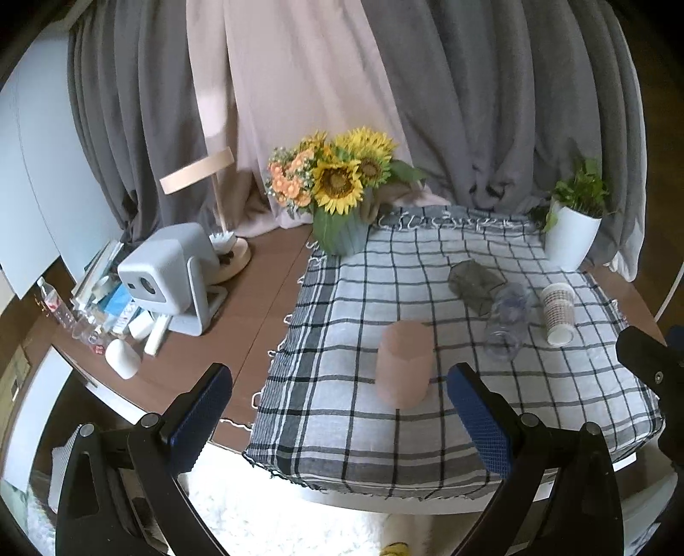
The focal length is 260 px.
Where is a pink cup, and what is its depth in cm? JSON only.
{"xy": [404, 364], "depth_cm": 25.6}
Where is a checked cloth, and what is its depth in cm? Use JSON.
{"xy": [428, 445], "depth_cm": 26.9}
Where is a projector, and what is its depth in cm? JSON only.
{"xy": [169, 274], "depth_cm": 36.9}
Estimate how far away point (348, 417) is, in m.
0.316
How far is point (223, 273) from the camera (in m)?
0.577
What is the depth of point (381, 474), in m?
0.251
